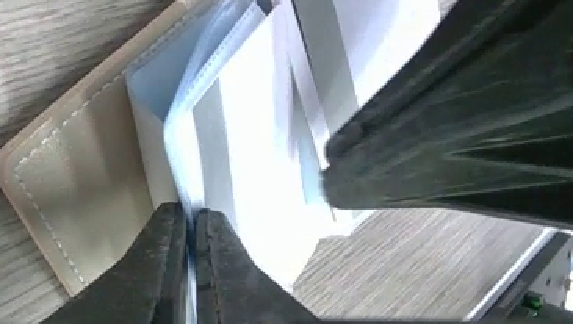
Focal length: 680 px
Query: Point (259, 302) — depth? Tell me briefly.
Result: The z-distance from the camera to point (259, 302) is 9.0 centimetres.
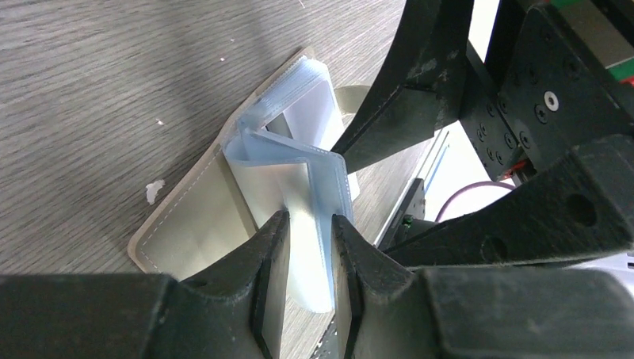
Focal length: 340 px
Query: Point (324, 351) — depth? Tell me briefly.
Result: The z-distance from the camera to point (324, 351) is 28.7 centimetres.
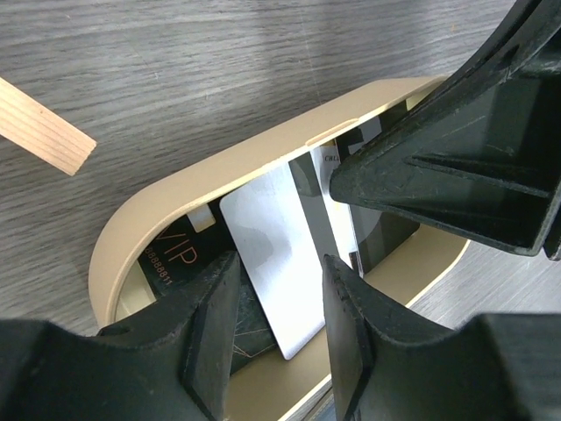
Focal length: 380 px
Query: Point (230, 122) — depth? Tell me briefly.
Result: The z-distance from the camera to point (230, 122) is 15.5 centimetres.
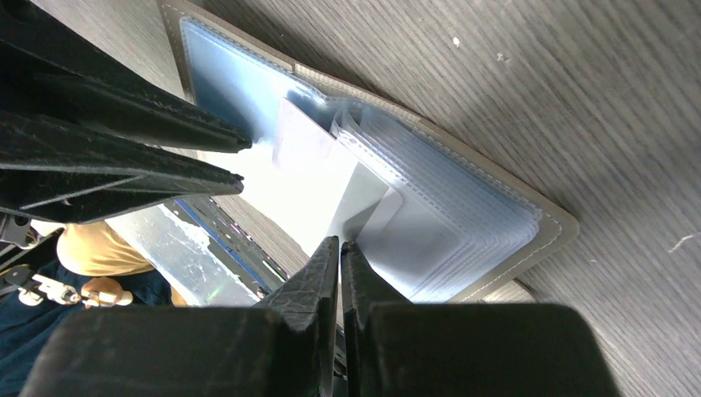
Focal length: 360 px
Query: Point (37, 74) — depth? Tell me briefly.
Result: The z-distance from the camera to point (37, 74) is 11.1 centimetres.
